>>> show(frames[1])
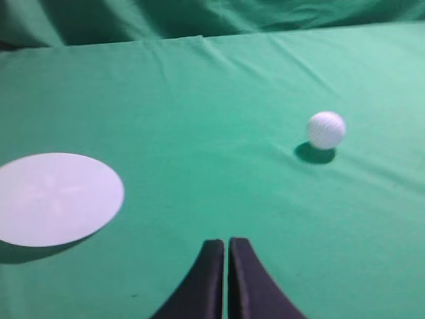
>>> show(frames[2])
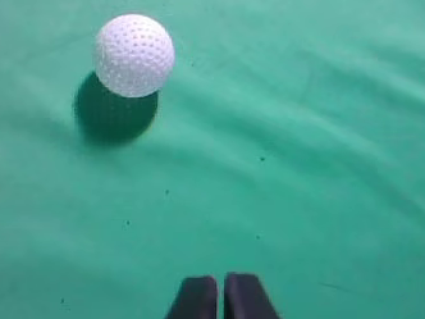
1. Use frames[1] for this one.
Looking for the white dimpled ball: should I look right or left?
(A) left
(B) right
B
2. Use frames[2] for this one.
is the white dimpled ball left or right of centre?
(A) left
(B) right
A
